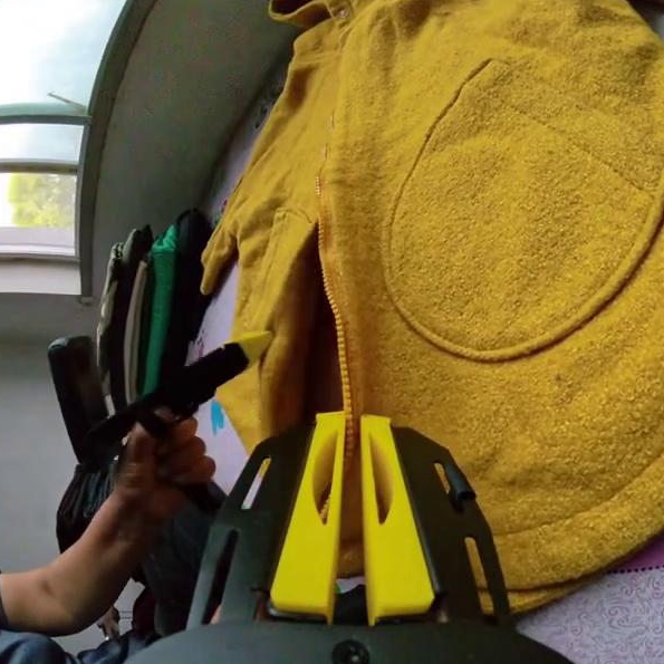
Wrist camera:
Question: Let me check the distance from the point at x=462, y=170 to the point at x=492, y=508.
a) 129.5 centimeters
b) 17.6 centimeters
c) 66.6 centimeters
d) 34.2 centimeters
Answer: b) 17.6 centimeters

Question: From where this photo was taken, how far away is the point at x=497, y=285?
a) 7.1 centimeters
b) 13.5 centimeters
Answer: b) 13.5 centimeters

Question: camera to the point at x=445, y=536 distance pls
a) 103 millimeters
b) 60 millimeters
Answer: b) 60 millimeters

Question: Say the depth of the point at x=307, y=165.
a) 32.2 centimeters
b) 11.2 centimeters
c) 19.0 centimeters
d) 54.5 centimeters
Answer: a) 32.2 centimeters

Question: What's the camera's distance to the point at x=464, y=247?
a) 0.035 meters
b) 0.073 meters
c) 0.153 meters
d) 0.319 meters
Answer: c) 0.153 meters

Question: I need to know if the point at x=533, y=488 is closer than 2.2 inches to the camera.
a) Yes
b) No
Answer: b) No

